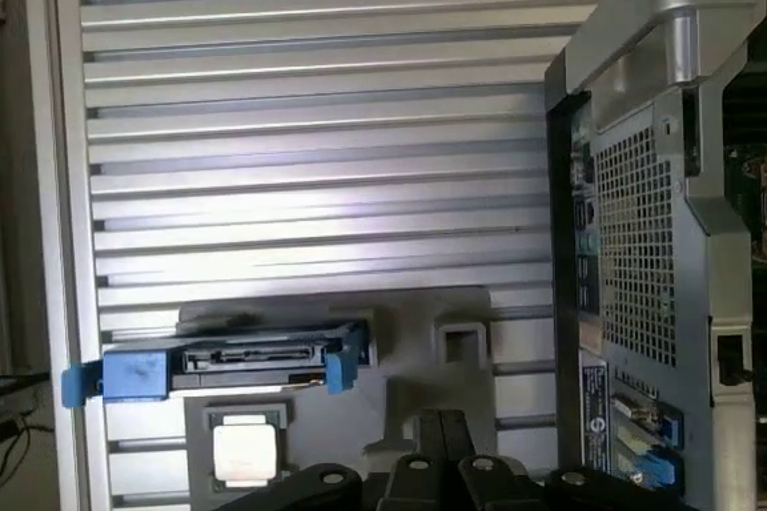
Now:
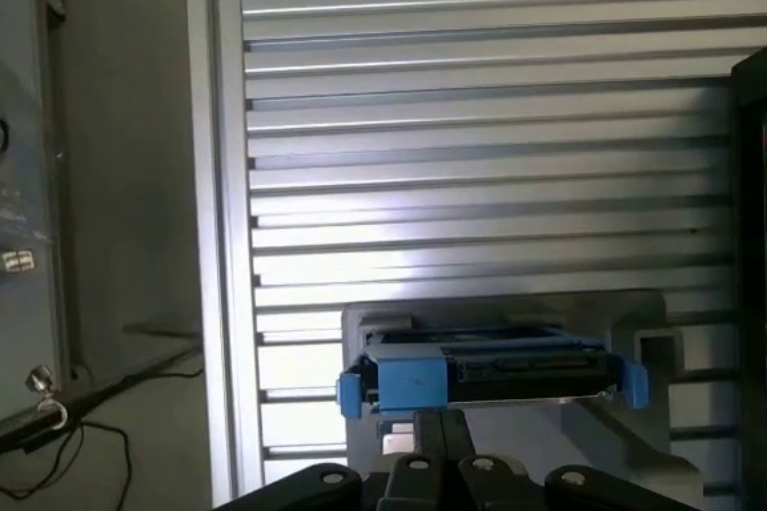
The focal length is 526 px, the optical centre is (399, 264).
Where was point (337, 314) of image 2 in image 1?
[177, 312]
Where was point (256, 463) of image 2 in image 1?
[102, 457]
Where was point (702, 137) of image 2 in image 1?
[523, 140]
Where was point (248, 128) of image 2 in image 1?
[89, 136]
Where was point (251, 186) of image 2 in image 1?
[92, 192]
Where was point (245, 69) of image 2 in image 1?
[85, 79]
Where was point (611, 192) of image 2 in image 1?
[437, 193]
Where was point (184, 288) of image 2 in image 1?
hidden
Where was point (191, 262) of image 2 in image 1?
hidden
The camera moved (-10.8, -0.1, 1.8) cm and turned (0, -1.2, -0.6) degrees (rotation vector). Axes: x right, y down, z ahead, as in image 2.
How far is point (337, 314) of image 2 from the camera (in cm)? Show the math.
In image 1: (177, 312)
Lens distortion: small
Without the rotation = (177, 312) rotated by (0, 1.2, 0.6) degrees = (189, 309)
Parallax in x = 189 − 337 = -148 px
Pixels from centre = 189 − 399 = -210 px
Depth = (focal length × move right − pixels from centre × move ahead) ÷ parallax = (526 × (-10.8) − (-210) × 1.8) ÷ (-148) = (-5680.8 − (-378)) ÷ (-148) = -5302.8 ÷ (-148) = 35.8 cm
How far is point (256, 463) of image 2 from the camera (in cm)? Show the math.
In image 1: (102, 457)
Lens distortion: small
Without the rotation = (102, 457) rotated by (0, 1.2, 0.6) degrees = (114, 452)
Parallax in x = 114 − 256 = -142 px
Pixels from centre = 114 − 399 = -285 px
Depth = (focal length × move right − pixels from centre × move ahead) ÷ parallax = (526 × (-10.8) − (-285) × 1.8) ÷ (-142) = (-5680.8 − (-513)) ÷ (-142) = -5167.8 ÷ (-142) = 36.4 cm
